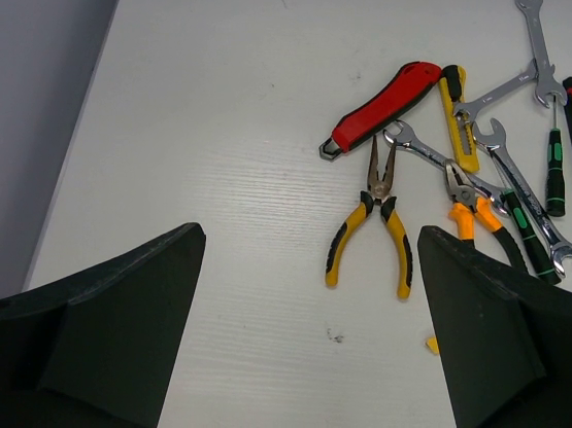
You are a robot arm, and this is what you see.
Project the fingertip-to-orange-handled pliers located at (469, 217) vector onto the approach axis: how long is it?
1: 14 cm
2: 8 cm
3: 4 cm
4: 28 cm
1: 14 cm
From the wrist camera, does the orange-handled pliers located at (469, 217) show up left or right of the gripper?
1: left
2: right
2: right
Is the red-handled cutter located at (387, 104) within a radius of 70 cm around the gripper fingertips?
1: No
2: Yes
2: Yes
